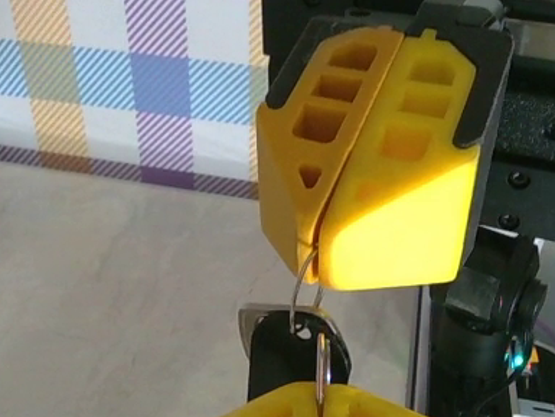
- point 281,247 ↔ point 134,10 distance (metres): 0.743
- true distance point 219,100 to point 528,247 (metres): 0.509
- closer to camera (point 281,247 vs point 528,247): point 281,247
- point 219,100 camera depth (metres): 0.811
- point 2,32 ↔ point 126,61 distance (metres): 0.195
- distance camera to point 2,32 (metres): 0.850
